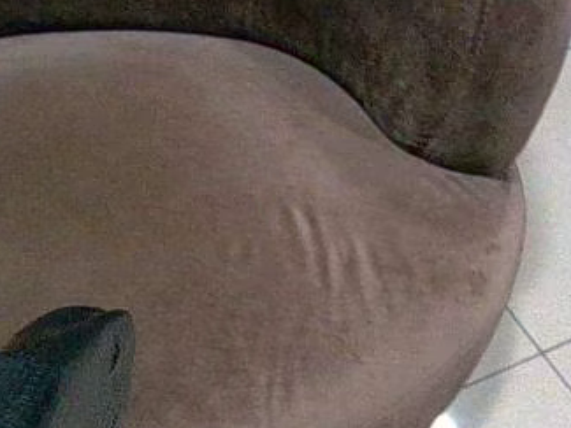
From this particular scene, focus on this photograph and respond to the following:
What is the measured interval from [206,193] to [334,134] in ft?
0.485

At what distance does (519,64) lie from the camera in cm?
56.4

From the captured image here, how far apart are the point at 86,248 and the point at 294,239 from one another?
0.524 feet

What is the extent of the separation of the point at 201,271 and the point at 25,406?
476 millimetres

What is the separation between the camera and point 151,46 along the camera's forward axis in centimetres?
75.9

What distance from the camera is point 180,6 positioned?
0.771 meters

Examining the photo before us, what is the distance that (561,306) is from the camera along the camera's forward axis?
0.981 metres

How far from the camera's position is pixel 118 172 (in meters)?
0.604

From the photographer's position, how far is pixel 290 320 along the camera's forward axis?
0.525m

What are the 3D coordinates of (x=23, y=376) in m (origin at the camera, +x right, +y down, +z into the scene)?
(-0.027, 0.017, 0.072)

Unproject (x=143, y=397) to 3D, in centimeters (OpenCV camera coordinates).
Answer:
(-9.8, 12.7, 48.6)

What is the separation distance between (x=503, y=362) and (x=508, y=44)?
1.642 feet

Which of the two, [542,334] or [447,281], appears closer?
[447,281]

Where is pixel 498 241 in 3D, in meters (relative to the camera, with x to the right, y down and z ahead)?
(0.185, 0.024, 0.616)

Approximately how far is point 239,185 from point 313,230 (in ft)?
0.248

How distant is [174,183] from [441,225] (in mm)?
228

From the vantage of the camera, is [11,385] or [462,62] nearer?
[11,385]

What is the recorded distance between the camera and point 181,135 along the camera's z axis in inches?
25.31

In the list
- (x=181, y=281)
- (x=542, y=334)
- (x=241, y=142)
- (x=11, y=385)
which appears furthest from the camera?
(x=542, y=334)

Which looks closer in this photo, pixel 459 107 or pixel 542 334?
pixel 459 107

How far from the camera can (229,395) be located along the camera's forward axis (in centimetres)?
49.3

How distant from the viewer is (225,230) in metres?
0.566

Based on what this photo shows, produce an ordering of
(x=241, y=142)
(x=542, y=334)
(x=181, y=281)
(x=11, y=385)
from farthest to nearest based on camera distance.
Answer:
1. (x=542, y=334)
2. (x=241, y=142)
3. (x=181, y=281)
4. (x=11, y=385)
